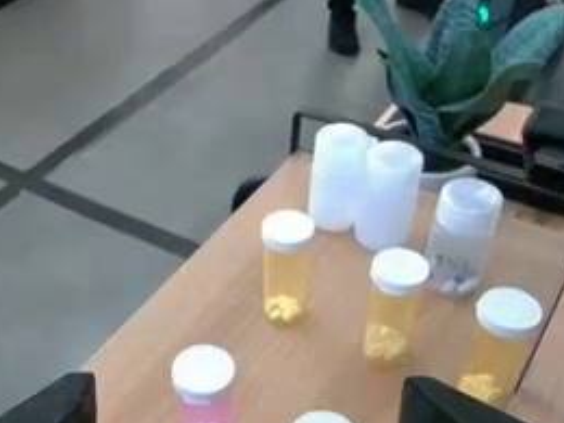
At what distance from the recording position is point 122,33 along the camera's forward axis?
308.0 cm

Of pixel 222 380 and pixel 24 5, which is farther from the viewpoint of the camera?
pixel 24 5

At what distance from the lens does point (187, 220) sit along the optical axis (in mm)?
2066

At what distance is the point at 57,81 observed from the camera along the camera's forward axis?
8.991ft

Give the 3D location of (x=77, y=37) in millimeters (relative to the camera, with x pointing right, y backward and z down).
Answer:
(-891, -3039, -745)

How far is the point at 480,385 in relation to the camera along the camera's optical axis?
34.8cm

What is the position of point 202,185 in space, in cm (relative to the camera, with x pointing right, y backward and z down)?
(-25.4, -220.8, -7.8)

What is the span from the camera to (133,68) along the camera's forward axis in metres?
2.828

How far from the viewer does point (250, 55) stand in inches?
114.87

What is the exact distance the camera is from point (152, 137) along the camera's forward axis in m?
2.423

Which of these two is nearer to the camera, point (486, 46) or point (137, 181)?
point (486, 46)

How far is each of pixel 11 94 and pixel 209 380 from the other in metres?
2.620

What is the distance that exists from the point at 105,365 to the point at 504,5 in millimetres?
1635

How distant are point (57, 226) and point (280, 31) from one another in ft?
4.824

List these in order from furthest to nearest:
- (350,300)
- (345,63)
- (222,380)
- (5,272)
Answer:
(345,63) → (5,272) → (350,300) → (222,380)

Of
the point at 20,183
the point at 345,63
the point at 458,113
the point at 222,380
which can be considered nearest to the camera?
the point at 222,380

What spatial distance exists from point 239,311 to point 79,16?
3.116 meters

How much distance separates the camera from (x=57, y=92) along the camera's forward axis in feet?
8.738

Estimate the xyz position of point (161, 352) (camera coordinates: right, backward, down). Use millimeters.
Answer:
(-65, -368, 76)

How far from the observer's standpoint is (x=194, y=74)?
278.2cm

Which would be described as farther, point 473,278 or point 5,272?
point 5,272

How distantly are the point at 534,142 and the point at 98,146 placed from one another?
2152 mm

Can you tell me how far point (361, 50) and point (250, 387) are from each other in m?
2.721
